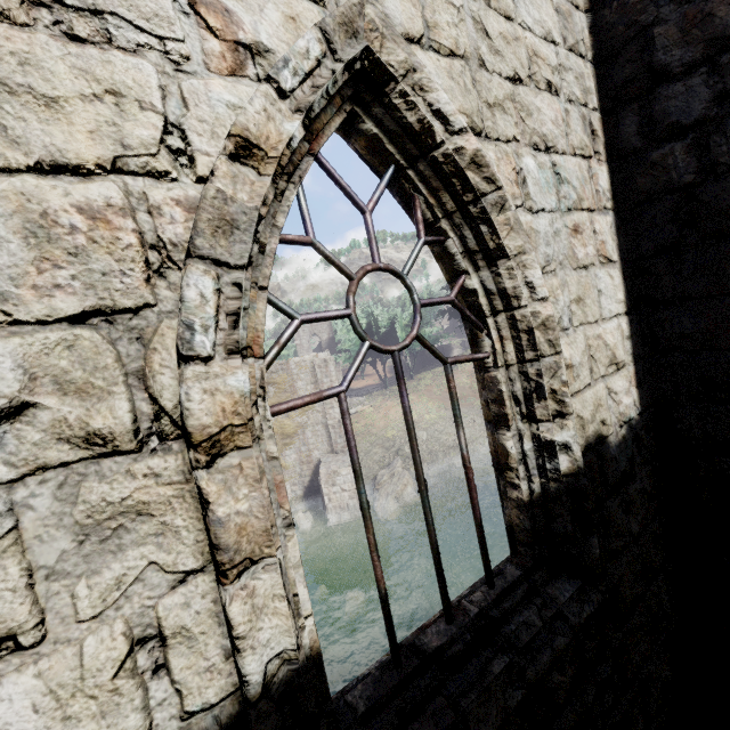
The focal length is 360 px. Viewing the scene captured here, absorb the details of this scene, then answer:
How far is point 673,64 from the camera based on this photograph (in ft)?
8.89

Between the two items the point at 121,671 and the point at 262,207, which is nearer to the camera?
the point at 121,671

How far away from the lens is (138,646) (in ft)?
3.41

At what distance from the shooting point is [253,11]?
1.40 m

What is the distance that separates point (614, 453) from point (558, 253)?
1.51 meters

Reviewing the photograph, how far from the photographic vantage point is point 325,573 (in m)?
18.2

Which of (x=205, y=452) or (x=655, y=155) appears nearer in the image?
(x=205, y=452)

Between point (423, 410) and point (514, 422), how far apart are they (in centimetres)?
3028

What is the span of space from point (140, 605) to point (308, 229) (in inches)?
59.1

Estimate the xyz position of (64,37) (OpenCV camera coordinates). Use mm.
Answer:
(-875, -955, 1062)

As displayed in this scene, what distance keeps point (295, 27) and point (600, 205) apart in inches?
101

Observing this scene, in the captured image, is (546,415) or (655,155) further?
(655,155)

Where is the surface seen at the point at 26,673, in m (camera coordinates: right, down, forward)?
(-0.84, 0.77, 0.91)

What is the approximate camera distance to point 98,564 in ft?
3.30

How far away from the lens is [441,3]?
2.02 m

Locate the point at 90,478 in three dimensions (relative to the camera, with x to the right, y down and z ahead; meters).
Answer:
(-0.76, 0.31, 1.01)

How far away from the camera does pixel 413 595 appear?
1509 cm

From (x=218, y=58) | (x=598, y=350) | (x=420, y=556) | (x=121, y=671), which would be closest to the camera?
(x=121, y=671)

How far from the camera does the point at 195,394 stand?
1106 mm

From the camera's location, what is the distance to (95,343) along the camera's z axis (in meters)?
1.04

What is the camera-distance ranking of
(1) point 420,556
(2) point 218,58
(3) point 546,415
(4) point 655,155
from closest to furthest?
(2) point 218,58, (3) point 546,415, (4) point 655,155, (1) point 420,556

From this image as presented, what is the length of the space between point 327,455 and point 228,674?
24999 millimetres

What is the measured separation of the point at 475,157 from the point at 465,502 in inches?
829
